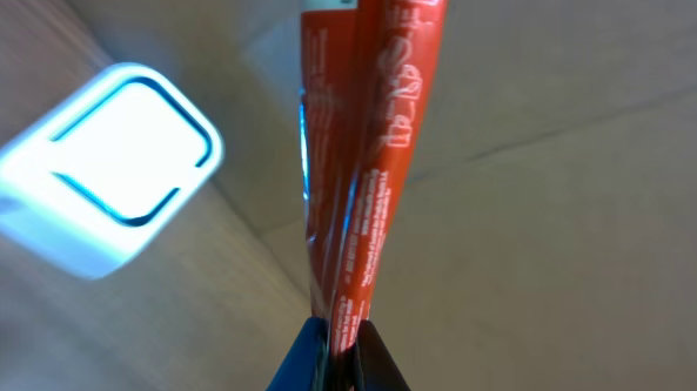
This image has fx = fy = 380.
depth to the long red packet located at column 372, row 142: 2.9 inches
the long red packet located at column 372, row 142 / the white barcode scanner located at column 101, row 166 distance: 9.0 inches
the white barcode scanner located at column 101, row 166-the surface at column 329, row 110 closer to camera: The surface at column 329, row 110
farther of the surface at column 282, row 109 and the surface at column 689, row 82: The surface at column 282, row 109
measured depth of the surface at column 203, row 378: 12.2 inches
